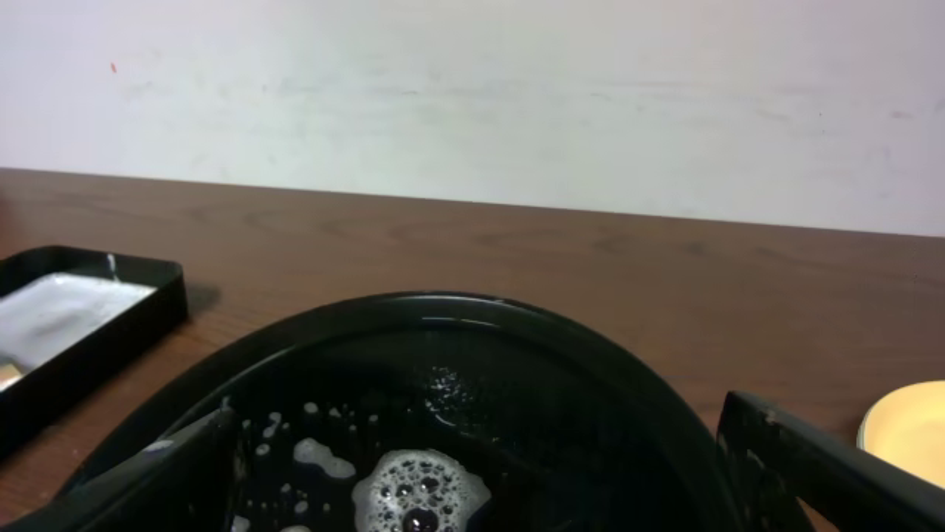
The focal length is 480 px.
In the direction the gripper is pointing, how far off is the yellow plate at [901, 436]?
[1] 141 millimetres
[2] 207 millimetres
[1]

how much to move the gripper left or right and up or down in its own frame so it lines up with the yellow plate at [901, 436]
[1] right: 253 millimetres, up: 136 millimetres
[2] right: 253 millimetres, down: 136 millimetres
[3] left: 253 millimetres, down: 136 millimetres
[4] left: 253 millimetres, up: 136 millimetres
[2]

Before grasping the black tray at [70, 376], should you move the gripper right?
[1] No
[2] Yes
[1]

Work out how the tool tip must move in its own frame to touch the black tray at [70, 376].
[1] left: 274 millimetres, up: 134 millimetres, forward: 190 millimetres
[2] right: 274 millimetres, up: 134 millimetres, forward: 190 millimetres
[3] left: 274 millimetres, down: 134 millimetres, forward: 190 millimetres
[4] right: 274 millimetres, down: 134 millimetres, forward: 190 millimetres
[3]

